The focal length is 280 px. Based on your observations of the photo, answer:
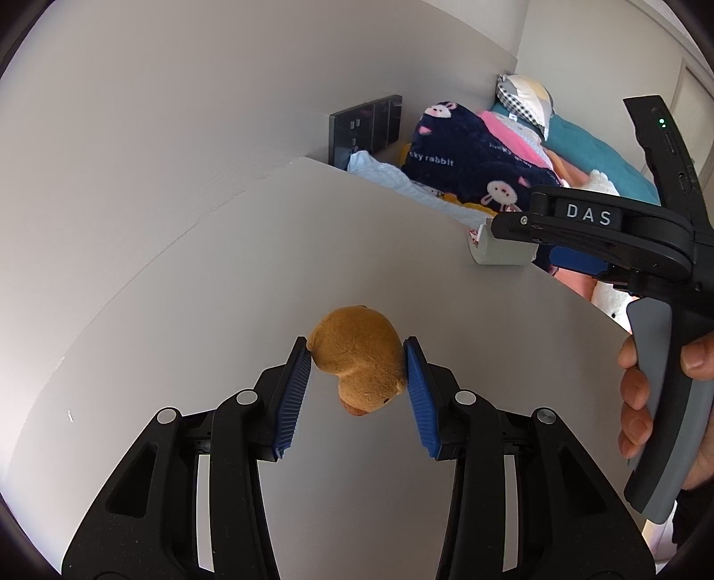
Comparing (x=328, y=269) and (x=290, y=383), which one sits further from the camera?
(x=328, y=269)

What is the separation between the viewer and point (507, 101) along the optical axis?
3.633 ft

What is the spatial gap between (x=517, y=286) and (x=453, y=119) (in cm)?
29.6

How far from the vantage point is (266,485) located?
10.4cm

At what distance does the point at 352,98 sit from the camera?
0.29 m

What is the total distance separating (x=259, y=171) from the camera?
23.9cm

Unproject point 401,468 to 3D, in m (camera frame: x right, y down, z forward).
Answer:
(0.022, 0.093, 0.115)

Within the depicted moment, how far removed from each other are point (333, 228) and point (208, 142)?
0.12 m

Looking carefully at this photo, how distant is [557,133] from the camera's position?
3.584ft

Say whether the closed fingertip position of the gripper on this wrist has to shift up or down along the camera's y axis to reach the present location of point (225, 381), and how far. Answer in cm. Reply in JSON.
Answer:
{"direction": "down", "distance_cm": 2.0}

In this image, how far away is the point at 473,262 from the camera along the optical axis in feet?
0.66

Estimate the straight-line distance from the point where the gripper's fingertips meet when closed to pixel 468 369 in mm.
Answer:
71

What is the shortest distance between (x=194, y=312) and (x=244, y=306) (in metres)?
0.04

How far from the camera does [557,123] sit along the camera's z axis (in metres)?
1.10

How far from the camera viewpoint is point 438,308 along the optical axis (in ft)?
0.57

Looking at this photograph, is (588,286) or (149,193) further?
(588,286)

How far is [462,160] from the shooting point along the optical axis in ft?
1.16

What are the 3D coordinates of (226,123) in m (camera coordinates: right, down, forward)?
(-0.106, -0.129, 0.176)

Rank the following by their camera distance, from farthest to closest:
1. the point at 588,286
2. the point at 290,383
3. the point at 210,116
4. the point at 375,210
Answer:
the point at 588,286 > the point at 375,210 > the point at 210,116 > the point at 290,383

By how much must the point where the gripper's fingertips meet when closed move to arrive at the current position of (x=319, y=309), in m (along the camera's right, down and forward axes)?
(-0.024, -0.019, 0.037)

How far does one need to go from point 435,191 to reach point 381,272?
0.26 metres

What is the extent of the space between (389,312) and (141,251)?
0.634ft

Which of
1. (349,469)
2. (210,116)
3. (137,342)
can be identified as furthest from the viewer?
(210,116)

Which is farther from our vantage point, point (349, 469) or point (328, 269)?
point (328, 269)

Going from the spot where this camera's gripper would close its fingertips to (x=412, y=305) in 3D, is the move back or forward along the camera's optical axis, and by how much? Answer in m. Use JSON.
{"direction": "forward", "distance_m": 0.044}

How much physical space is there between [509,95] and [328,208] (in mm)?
1514

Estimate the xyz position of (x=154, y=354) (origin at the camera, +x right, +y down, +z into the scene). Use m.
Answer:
(-0.129, 0.044, 0.136)
